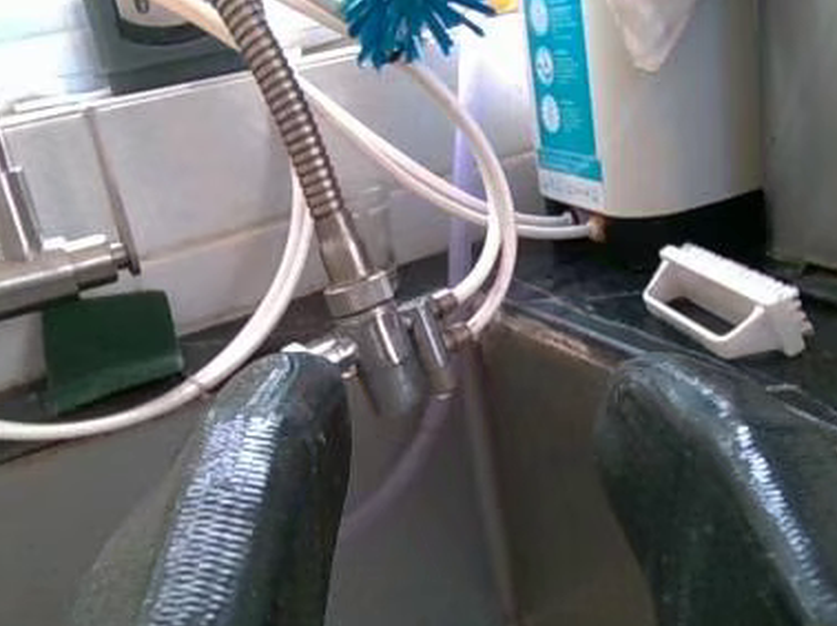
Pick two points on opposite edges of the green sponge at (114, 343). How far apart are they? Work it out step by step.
Actual size: about 6.0 cm
Endpoints: (46, 362), (173, 328)
Apparent size = sqrt((173 - 46)^2 + (362 - 328)^2) = 131 px
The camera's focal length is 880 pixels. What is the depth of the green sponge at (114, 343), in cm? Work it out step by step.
Depth = focal length * actual size / apparent size = 880 * 6.0 / 131 = 40.3 cm
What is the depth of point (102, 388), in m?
0.40
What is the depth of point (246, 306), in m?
0.47
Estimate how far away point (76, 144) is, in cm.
41.5
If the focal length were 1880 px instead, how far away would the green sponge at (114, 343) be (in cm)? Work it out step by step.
Depth = focal length * actual size / apparent size = 1880 * 6.0 / 131 = 86.1 cm
